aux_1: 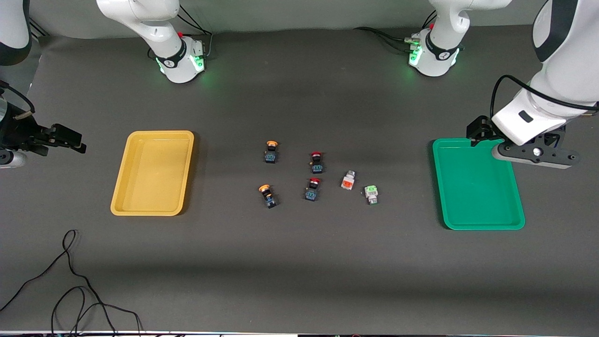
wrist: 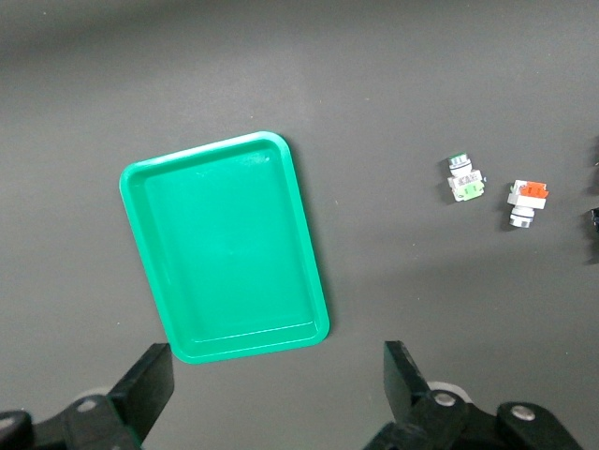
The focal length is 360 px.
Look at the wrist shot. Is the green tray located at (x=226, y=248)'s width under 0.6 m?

Yep.

